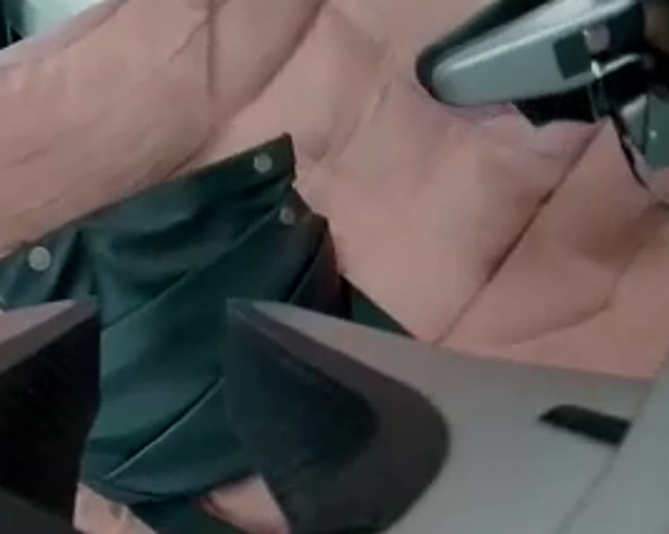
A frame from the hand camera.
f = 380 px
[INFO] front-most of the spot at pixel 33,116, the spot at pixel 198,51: the spot at pixel 33,116
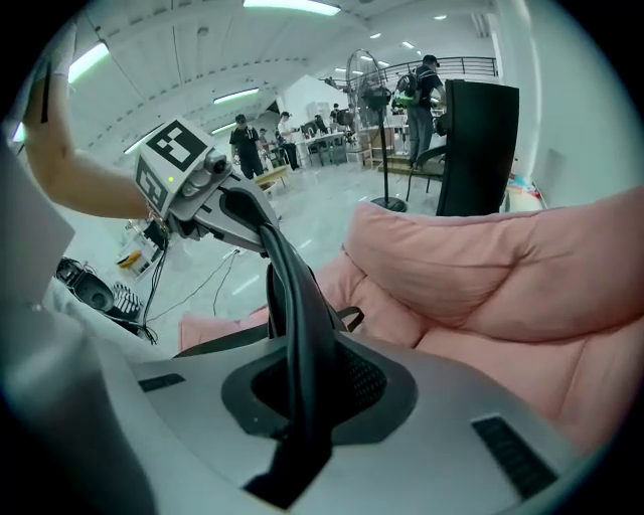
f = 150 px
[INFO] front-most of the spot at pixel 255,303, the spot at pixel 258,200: the spot at pixel 258,200
